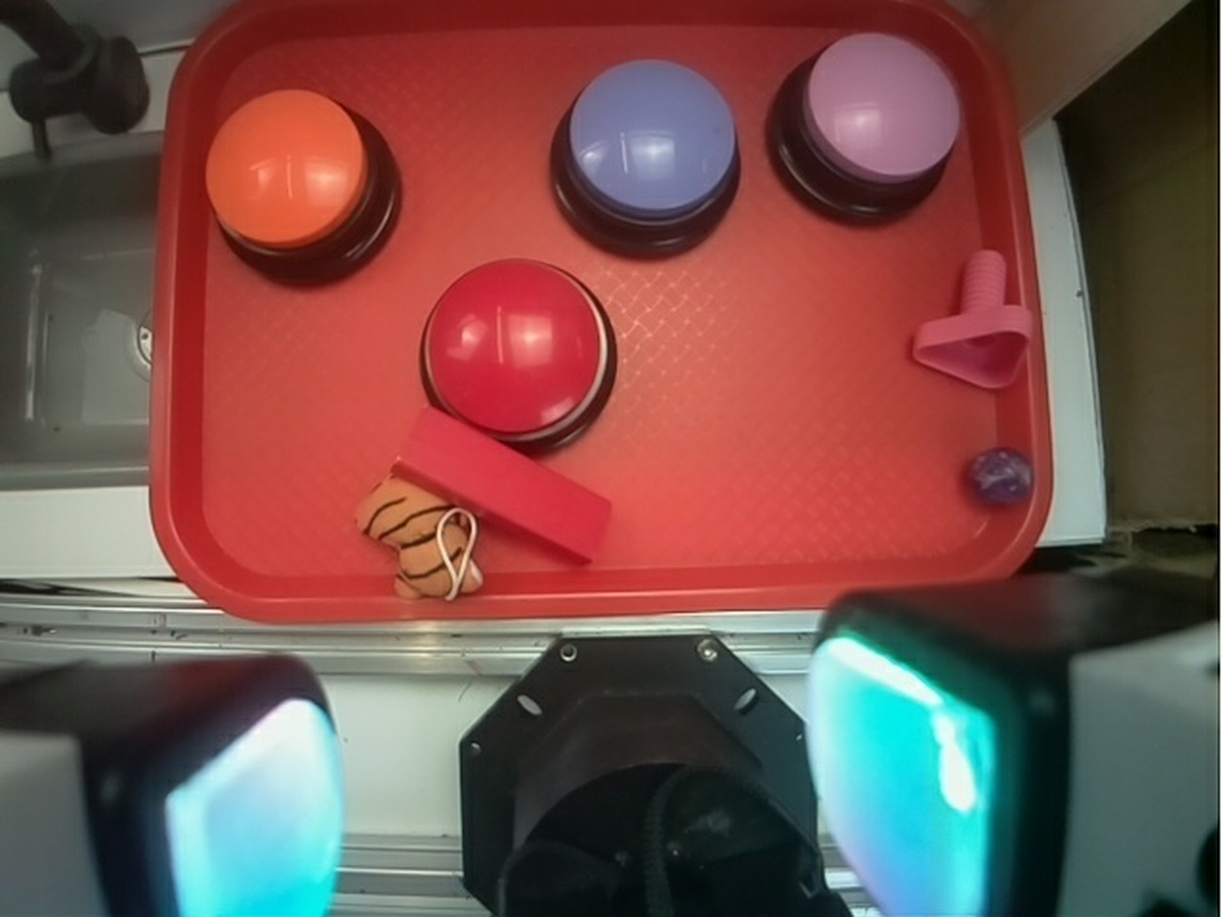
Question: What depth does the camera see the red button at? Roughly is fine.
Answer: 26cm

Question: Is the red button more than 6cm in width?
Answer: yes

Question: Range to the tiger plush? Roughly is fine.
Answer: 26cm

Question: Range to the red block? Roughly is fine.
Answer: 26cm

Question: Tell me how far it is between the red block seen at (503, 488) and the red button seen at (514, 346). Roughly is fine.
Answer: 6cm

